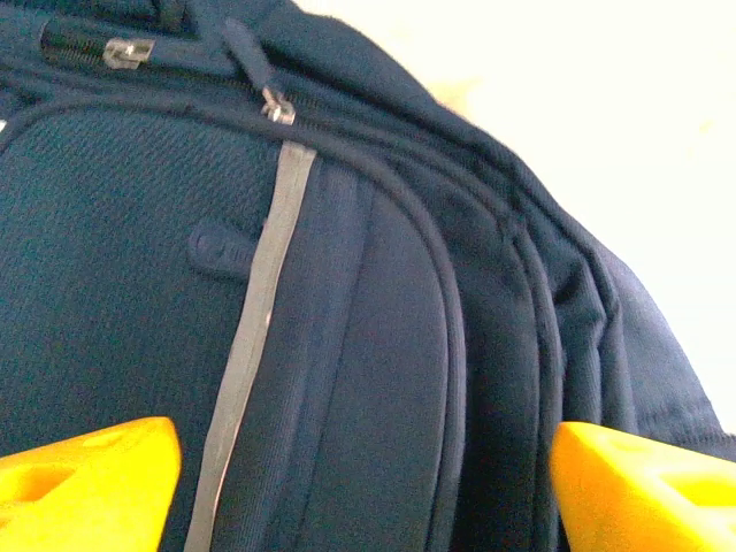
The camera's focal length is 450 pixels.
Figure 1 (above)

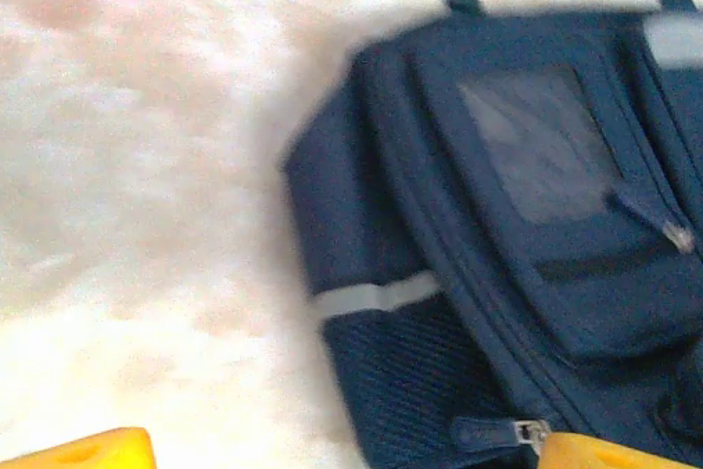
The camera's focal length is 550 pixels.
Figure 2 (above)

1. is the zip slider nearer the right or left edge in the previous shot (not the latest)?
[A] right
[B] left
B
